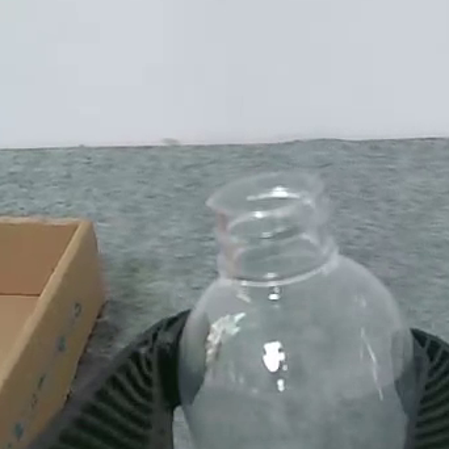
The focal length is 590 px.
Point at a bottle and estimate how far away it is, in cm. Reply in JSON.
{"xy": [296, 355], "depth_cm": 11.2}
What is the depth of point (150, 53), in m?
0.446
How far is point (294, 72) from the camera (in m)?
0.463
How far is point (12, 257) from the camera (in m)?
0.315
